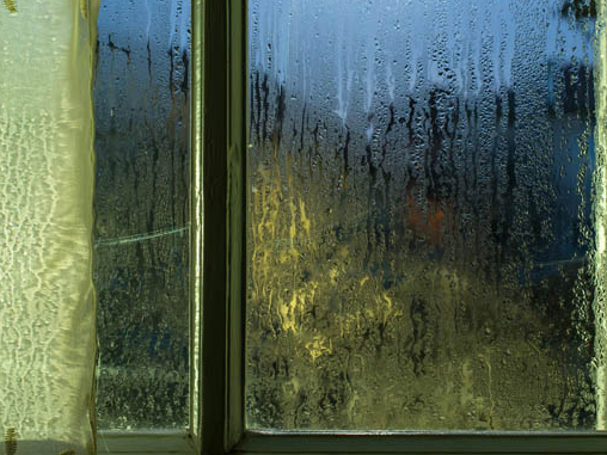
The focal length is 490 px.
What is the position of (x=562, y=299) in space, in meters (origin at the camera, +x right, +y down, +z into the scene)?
(0.44, 0.12, 0.81)

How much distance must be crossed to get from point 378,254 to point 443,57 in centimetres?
35

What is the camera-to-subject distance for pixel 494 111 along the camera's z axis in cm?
80

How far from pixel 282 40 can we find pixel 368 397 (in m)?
0.62

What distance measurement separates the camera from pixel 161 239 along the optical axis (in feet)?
2.72

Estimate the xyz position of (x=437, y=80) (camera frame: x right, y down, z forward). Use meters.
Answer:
(0.23, -0.25, 0.81)

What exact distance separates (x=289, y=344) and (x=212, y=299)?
16cm

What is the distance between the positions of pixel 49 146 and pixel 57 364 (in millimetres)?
260

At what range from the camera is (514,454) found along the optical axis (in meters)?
0.77

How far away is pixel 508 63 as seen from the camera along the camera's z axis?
81 centimetres

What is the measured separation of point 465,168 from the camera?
80cm

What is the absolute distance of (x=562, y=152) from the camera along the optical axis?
2.63ft

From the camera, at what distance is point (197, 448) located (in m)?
0.79

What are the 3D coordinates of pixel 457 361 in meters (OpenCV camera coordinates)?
(0.26, 0.22, 0.81)

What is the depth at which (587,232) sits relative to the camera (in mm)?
804

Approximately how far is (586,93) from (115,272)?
33.4 inches

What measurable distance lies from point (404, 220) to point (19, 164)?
0.56 metres

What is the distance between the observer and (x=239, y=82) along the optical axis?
787 millimetres
